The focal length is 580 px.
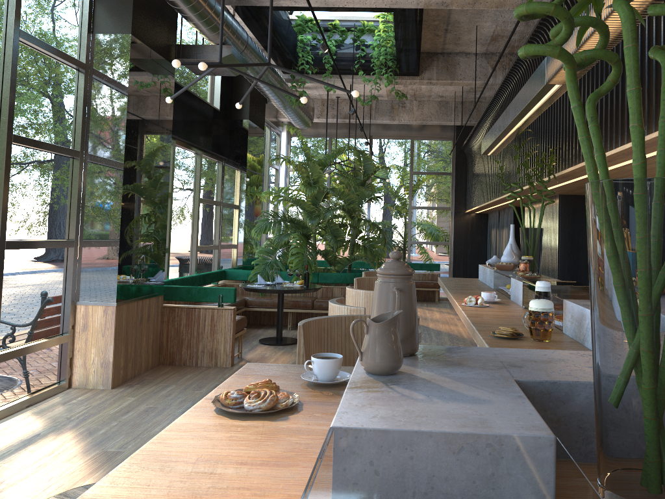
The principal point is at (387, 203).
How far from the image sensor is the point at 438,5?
6264mm

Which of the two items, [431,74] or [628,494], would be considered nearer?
[628,494]

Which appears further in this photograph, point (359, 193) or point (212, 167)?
point (359, 193)

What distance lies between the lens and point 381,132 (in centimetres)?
1349

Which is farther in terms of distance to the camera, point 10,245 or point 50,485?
point 10,245

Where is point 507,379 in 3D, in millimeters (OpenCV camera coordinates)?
(232, 338, 1111)

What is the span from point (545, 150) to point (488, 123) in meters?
4.06

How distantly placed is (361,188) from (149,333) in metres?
4.44

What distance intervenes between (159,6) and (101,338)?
3.36 metres

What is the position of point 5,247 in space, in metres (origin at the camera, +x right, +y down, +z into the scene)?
(-2.88, 0.34, 4.34)

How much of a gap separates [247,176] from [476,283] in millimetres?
5302

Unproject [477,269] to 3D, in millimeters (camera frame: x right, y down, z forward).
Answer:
(2050, 1498, 13100)

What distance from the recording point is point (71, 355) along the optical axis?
5.25m

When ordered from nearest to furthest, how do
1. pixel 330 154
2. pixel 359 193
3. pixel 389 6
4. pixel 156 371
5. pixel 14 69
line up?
pixel 14 69 < pixel 156 371 < pixel 389 6 < pixel 359 193 < pixel 330 154

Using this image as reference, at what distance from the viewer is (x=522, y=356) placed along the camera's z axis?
1.33 m

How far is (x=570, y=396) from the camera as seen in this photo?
3.63 ft

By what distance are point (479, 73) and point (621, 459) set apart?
885cm

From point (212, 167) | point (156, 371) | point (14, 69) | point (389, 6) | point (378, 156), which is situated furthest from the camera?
point (378, 156)

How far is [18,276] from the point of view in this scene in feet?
15.0

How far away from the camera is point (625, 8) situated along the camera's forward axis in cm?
89

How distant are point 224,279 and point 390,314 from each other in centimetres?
841

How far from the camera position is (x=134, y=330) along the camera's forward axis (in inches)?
221

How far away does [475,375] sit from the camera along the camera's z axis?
113 cm
